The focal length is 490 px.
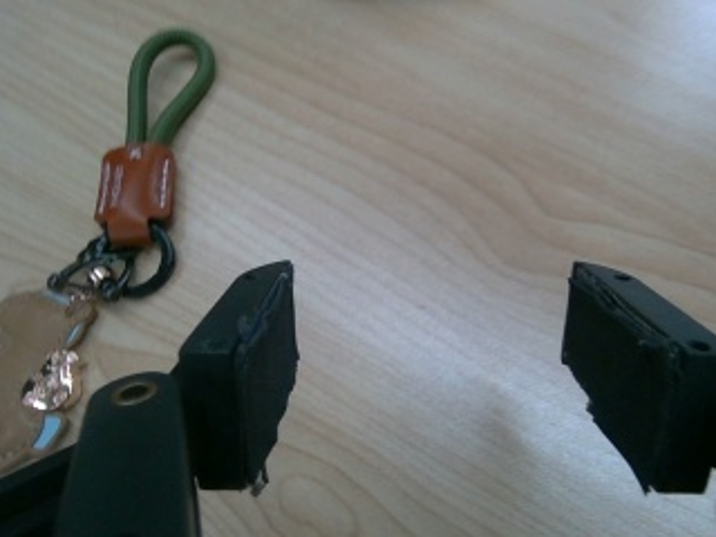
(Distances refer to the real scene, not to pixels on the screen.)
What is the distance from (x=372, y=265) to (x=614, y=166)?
9.7 centimetres

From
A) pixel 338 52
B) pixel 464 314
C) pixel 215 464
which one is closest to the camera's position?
pixel 215 464

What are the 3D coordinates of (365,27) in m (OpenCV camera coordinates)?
(0.004, -0.108, 0.218)

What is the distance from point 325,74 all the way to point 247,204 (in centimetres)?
6.9

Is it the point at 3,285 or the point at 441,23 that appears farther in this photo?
the point at 441,23

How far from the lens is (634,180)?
17.0 centimetres

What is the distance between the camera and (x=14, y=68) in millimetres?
230

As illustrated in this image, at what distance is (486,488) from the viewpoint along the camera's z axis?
0.438 feet

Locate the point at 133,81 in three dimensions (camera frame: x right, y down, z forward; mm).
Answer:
(-90, -75, 200)

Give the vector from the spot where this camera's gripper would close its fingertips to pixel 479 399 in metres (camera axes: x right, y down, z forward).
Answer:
(0.021, 0.033, 0.033)

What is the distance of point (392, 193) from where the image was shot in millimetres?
179

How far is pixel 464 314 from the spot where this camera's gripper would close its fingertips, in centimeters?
4.9

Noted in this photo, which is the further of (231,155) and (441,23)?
(441,23)

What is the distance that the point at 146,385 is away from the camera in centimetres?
7.0

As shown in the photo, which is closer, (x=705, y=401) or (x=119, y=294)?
(x=705, y=401)

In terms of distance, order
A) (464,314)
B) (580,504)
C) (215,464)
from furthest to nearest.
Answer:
1. (464,314)
2. (580,504)
3. (215,464)

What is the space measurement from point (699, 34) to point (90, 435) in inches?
10.03

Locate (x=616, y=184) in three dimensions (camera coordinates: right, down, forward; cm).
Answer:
(9.4, -3.1, 17.1)

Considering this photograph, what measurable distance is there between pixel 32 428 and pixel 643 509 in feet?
0.590

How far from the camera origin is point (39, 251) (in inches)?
7.25

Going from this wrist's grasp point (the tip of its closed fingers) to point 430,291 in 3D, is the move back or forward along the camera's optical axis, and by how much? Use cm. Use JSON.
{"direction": "forward", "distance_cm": 4.9}

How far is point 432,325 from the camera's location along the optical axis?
0.156m

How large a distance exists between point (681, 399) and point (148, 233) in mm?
160

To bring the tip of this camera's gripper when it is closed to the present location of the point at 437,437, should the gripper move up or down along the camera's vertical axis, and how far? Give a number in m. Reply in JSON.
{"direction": "down", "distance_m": 0.043}

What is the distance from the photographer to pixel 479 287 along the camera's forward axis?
0.523 ft

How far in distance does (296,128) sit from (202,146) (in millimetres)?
38

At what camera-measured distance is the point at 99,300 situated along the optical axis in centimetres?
17.1
